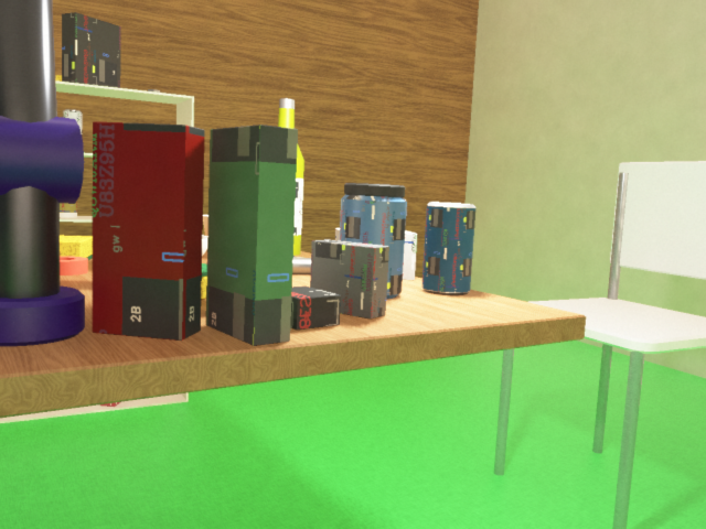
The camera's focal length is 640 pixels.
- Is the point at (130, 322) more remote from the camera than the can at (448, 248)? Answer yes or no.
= no
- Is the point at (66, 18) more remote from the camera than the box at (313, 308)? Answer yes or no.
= yes
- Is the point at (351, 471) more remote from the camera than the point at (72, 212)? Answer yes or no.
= no
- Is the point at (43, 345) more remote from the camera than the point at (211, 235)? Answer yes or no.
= no
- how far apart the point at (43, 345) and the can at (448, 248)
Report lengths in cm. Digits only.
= 50.7
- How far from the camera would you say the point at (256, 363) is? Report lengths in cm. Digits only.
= 52.6
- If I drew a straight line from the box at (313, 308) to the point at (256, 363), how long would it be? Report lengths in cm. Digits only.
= 10.1
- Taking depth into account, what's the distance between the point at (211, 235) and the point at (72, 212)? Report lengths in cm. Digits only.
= 160.4
